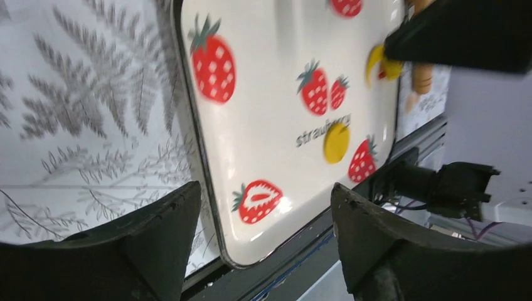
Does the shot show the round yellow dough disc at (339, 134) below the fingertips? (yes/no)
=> no
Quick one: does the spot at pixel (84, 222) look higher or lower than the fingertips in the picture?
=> lower
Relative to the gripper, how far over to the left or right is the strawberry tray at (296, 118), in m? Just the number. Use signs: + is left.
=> -0.033
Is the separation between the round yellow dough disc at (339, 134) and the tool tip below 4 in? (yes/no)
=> no
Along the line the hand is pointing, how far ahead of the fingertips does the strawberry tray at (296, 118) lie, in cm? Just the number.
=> 13.2
